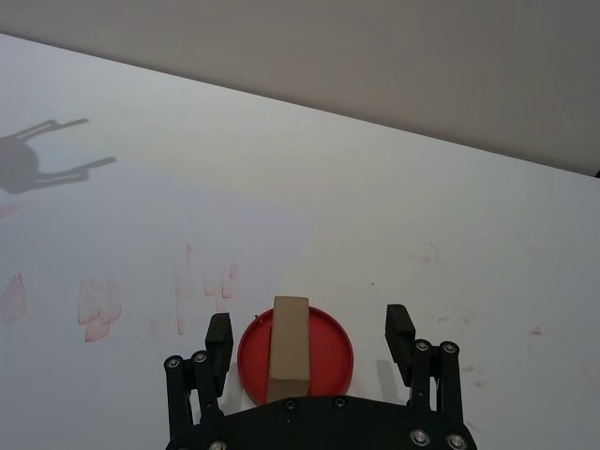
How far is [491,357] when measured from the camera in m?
0.220

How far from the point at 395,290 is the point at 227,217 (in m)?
0.140

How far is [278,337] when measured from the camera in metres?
0.176

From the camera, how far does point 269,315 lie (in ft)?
0.717

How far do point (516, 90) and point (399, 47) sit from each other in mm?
119

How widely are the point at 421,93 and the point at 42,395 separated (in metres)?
0.397

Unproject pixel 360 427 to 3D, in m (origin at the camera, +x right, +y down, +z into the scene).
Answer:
(0.016, 0.056, 0.101)

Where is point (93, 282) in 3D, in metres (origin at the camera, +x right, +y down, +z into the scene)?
(-0.138, 0.038, 0.242)

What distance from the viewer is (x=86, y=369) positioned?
7.89 inches

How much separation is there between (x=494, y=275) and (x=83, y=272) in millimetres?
289

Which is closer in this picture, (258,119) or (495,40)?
(495,40)

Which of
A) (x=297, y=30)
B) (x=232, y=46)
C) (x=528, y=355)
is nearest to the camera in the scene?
(x=528, y=355)

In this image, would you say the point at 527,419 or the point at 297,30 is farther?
the point at 297,30

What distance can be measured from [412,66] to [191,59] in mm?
275

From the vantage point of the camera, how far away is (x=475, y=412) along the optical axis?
19.6 centimetres

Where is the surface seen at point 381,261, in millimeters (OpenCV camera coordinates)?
(58, 26, 271)

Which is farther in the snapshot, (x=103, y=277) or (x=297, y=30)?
(x=297, y=30)

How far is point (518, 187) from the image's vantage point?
0.345 metres

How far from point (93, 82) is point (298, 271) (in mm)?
389

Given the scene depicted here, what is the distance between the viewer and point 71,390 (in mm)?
192

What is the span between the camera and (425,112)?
1.309 feet

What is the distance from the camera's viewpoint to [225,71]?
0.461 metres

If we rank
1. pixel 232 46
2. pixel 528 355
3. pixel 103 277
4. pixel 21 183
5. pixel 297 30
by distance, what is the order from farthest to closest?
pixel 232 46, pixel 297 30, pixel 21 183, pixel 103 277, pixel 528 355
